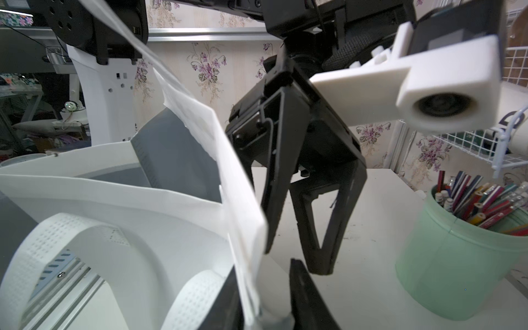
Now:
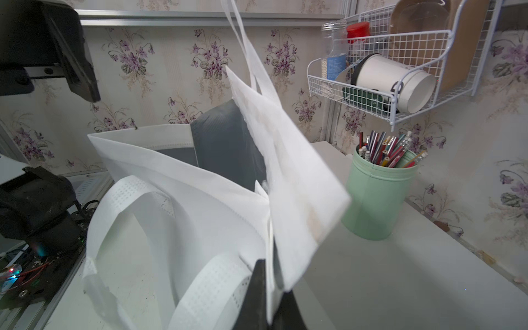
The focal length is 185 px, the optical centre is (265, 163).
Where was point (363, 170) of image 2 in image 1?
[438, 221]
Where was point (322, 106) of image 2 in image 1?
[392, 128]
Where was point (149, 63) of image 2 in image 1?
[220, 73]
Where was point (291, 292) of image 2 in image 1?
on the gripper
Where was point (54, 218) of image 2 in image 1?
moved
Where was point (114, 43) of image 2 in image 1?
[196, 55]
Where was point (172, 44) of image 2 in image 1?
[242, 56]
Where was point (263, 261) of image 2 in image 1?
moved
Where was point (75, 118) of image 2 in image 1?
hidden
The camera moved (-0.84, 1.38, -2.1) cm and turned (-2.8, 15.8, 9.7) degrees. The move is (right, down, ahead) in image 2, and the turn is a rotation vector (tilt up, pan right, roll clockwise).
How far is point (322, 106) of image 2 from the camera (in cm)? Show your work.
Match in image 1: (392, 128)
Lens distortion: small
Without the rotation = (392, 128) rotated by (2.8, -15.8, -9.7) degrees = (322, 109)
Disparity in y = 109 - 106 = 3 px, too small to triangulate
Estimated depth ~ 73.2 cm
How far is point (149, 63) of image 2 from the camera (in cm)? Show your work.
Match in image 1: (220, 73)
Lens distortion: small, but non-square pixels can throw off triangulation
Estimated depth ~ 53.5 cm
